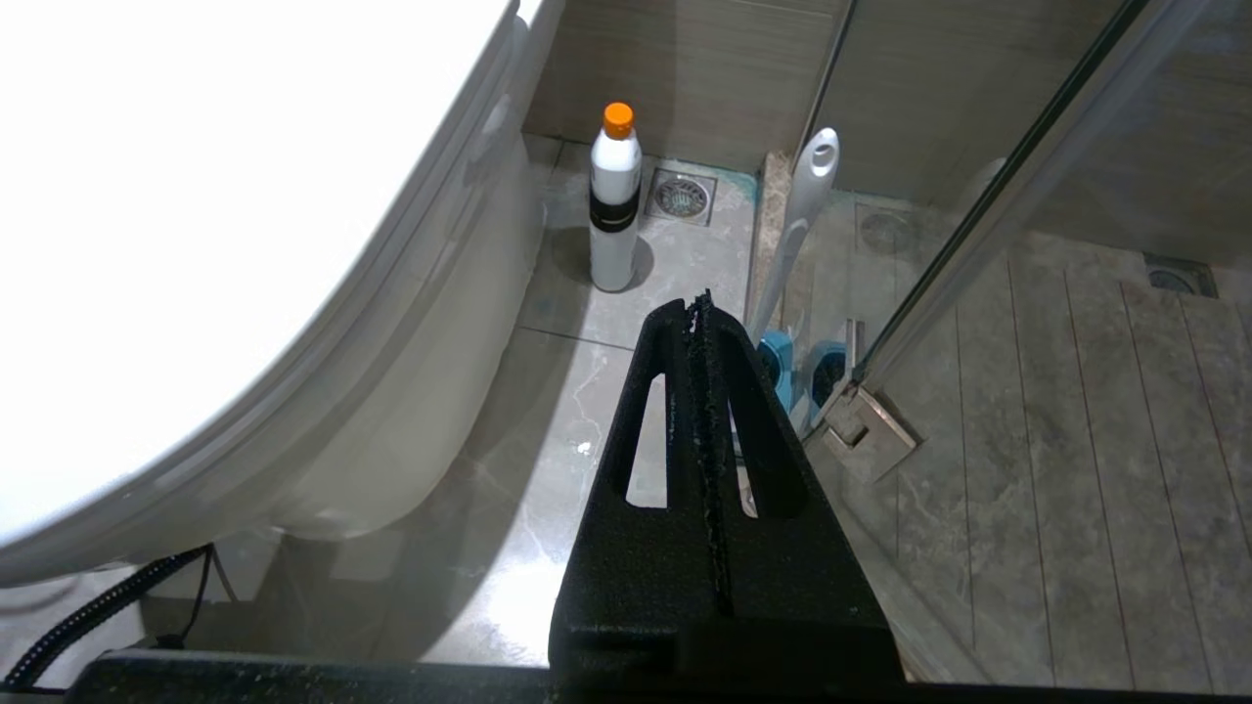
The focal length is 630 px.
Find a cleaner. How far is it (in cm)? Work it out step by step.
Location: (613, 199)
Endpoints: (589, 195), (639, 197)
Size in pixels = sqrt((639 - 589)^2 + (197 - 195)^2) = 50 px
Real size: about 5.8 cm
Depth = focal length * real size / size in pixels = 630 * 5.8 / 50 = 73.1 cm
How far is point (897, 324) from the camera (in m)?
0.383
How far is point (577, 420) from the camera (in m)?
0.779
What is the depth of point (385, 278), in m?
0.399
